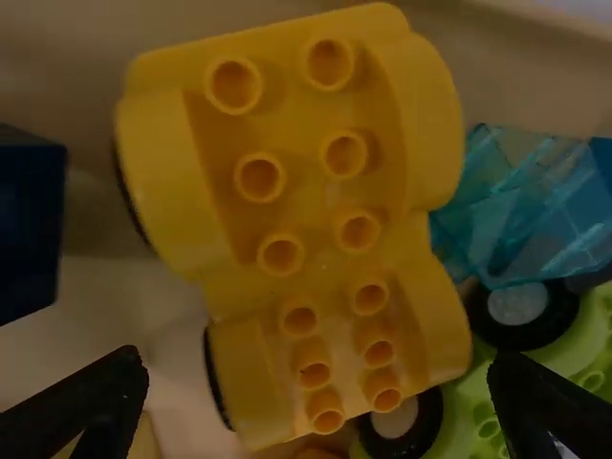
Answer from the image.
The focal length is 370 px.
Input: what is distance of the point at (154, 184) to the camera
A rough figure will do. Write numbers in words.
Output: six centimetres
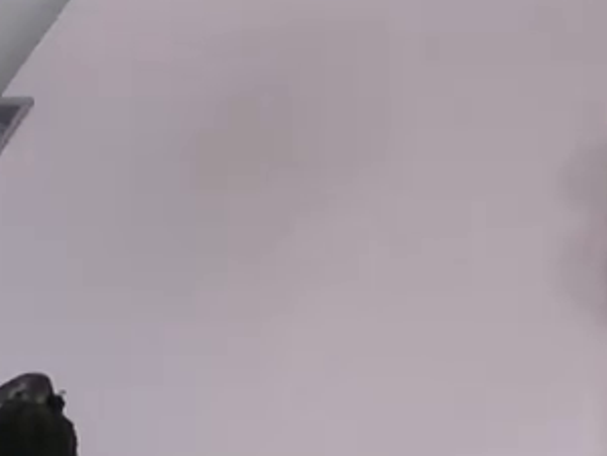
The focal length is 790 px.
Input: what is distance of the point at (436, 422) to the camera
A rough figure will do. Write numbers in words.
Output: thirty-one centimetres
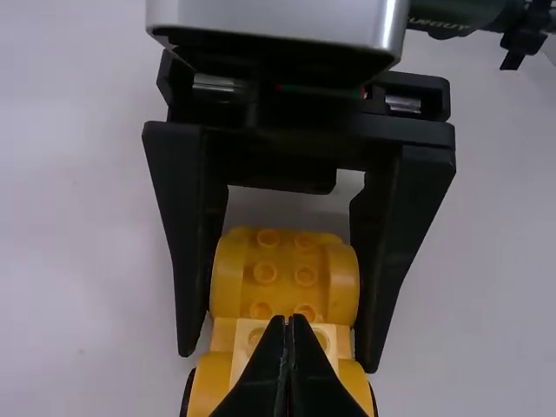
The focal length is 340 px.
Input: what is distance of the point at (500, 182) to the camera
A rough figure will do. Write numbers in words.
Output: twenty-one centimetres
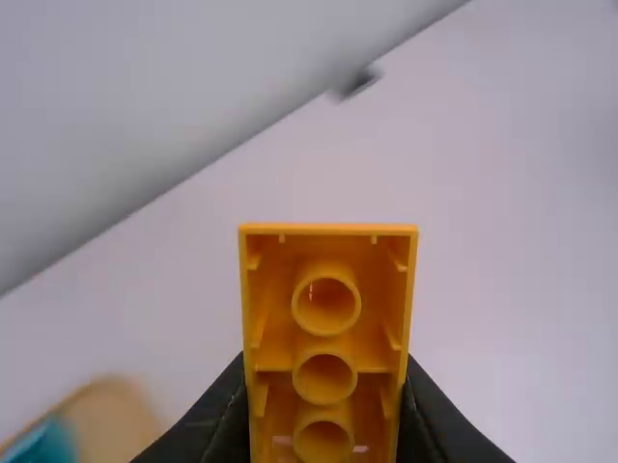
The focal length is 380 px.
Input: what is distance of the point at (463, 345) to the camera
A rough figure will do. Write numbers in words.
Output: twenty-eight centimetres
